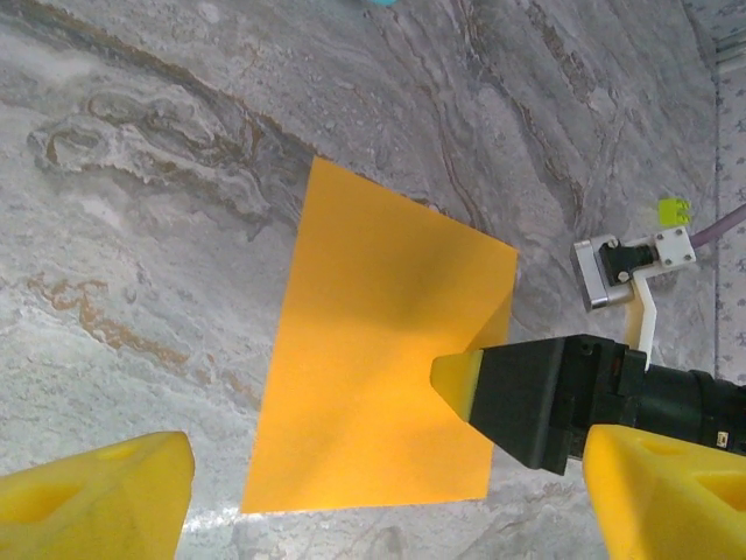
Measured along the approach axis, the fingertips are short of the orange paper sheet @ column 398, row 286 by 20.0 centimetres.
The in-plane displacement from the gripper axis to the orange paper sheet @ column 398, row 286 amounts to 0.9 centimetres right and 6.1 centimetres down.
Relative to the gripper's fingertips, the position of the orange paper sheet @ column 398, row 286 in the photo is higher.
